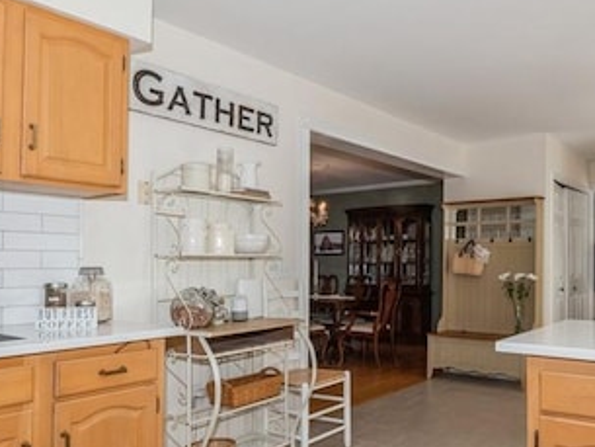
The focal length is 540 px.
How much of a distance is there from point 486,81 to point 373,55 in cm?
94

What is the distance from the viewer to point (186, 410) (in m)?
3.03

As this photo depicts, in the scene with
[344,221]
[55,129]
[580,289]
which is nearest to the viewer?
[55,129]

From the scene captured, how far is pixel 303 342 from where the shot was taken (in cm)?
373

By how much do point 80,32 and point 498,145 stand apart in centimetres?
441

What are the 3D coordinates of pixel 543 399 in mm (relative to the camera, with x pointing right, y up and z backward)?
(755, -538, -1518)

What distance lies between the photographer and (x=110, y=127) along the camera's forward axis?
99.0 inches

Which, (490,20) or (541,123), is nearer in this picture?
(490,20)

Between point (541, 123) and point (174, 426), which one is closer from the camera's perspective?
point (174, 426)

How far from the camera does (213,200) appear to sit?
132 inches

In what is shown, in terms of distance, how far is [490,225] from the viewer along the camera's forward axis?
565 cm

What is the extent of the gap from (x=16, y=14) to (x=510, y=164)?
4638 millimetres

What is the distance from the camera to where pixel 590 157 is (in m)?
6.26

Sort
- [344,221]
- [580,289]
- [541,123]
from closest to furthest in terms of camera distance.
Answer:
[541,123], [580,289], [344,221]

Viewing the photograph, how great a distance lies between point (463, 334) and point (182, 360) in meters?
3.50

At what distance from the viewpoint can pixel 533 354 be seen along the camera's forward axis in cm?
152

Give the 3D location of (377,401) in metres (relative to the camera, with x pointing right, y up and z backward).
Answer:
(0.73, -1.58, -4.61)

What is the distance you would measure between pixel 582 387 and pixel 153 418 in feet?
5.31

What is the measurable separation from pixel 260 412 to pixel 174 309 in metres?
1.11

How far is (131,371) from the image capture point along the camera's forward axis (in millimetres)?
2145

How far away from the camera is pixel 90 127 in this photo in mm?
2452

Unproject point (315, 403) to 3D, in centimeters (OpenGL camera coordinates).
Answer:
(18, -155, -452)

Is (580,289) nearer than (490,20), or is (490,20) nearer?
(490,20)
